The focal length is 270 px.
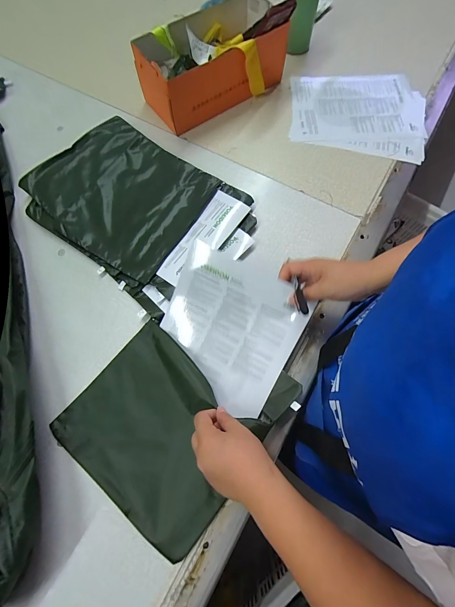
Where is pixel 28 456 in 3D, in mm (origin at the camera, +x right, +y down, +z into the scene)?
(-266, 203, 360)

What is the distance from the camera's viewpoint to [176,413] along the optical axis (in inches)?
16.67

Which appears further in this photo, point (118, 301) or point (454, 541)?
point (118, 301)

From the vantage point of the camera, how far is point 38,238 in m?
0.52

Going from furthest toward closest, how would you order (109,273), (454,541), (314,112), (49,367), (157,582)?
(314,112), (109,273), (49,367), (157,582), (454,541)

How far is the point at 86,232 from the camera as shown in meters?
0.51

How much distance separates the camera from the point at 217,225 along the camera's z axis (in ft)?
1.67

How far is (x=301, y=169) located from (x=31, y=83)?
68.4cm

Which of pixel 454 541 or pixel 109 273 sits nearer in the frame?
pixel 454 541

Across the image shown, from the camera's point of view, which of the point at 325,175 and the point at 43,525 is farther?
the point at 325,175

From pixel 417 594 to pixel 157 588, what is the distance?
31.4 centimetres

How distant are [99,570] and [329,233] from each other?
25.19 inches

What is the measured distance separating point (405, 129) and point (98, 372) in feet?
2.74

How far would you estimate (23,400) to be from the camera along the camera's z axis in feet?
1.28

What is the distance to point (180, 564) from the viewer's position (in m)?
0.37

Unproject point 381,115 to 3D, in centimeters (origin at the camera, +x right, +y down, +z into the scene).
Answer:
(36.7, -45.1, 65.5)

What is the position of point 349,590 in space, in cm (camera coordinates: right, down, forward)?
(9.8, 23.1, 22.4)

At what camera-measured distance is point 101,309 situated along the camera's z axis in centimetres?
47.6

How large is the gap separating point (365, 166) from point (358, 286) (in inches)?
15.31

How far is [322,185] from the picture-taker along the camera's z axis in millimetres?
571

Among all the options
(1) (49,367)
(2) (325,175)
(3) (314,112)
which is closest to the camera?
(1) (49,367)

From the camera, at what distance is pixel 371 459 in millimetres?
205

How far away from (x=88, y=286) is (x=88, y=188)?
206 mm
